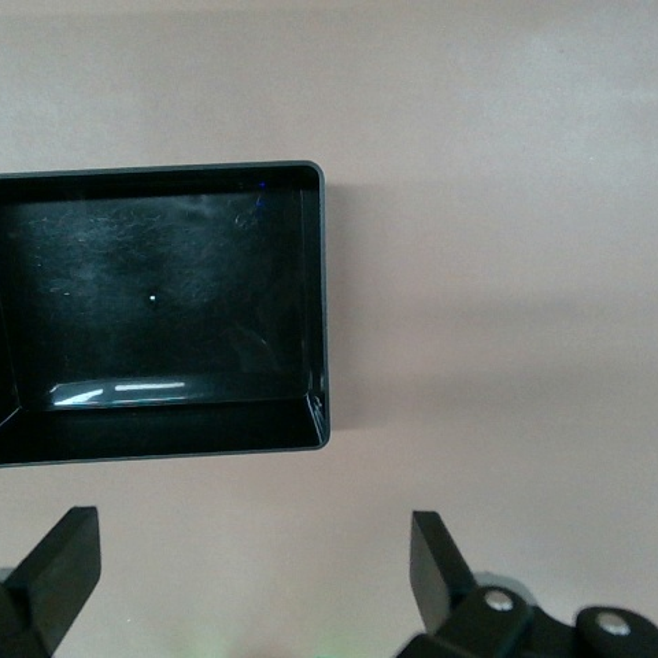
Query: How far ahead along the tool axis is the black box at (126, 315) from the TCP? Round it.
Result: 15in
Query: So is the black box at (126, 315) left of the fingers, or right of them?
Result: Left
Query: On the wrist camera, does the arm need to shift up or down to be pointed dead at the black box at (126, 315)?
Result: Up
